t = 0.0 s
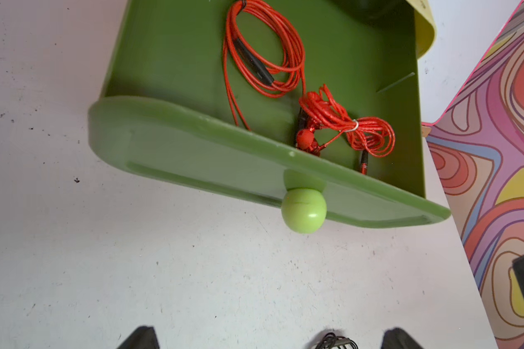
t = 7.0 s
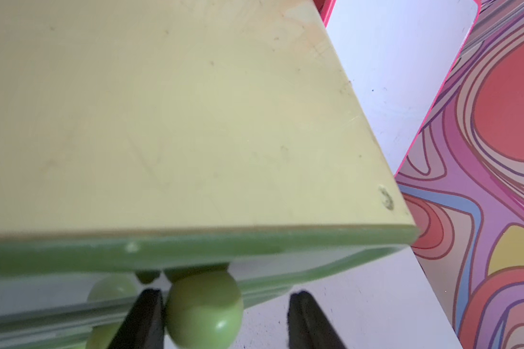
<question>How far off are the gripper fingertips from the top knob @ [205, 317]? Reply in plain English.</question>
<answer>The top knob @ [205, 317] is located 1.2 cm from the end effector's fingertips.</answer>
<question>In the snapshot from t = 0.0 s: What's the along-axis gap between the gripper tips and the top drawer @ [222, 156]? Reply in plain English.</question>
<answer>Along where the gripper points, the separation between its tips and the top drawer @ [222, 156] is 3.6 cm.</answer>
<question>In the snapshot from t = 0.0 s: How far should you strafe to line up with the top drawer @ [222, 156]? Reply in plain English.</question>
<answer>The TCP must translate sideways to align with the top drawer @ [222, 156], by 2.1 cm left.</answer>
